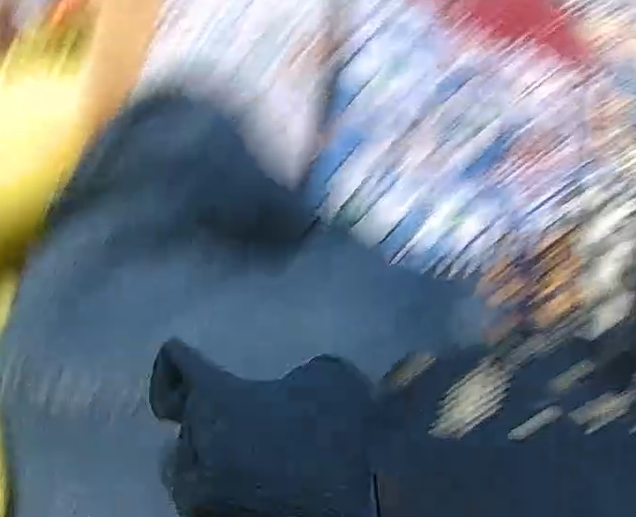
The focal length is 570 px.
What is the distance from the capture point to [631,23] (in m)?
0.495

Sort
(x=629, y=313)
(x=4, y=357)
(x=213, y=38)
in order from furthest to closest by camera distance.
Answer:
(x=213, y=38), (x=629, y=313), (x=4, y=357)

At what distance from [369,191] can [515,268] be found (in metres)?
0.094

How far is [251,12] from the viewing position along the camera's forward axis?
0.295 meters

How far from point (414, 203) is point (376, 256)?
0.188ft

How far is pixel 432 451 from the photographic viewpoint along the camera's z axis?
184 millimetres

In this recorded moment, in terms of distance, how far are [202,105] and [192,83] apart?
32mm

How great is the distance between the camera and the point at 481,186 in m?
0.341

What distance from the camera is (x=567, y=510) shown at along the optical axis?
16.5 cm

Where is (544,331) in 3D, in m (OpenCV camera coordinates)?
(0.101, 0.030, 0.239)

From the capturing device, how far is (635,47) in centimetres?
45.7

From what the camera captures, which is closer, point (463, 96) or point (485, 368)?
point (485, 368)

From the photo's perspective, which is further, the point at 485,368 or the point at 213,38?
the point at 213,38

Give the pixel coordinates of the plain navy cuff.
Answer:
[272, 454]

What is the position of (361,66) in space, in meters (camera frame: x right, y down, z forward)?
(0.024, -0.111, 0.316)

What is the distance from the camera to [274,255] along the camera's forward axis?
0.265 meters

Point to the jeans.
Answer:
(87, 343)

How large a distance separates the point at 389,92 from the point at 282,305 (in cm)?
15.3

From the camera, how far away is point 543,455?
18.3 cm
